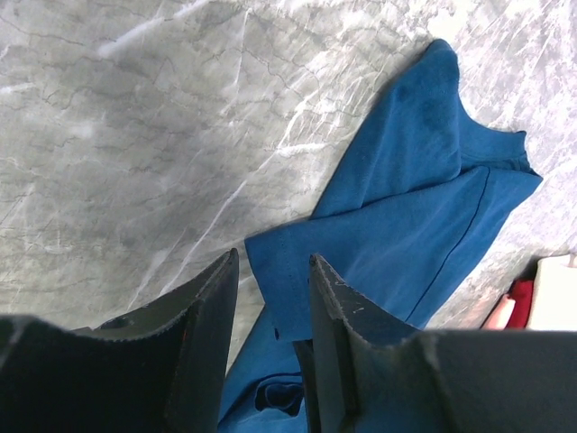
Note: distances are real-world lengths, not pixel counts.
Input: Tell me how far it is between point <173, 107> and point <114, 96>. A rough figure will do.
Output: ~2 cm.
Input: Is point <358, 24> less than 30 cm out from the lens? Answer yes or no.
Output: Yes.
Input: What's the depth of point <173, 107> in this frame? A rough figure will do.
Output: ~14 cm.
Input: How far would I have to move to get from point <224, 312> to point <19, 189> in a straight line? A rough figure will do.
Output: ~8 cm.
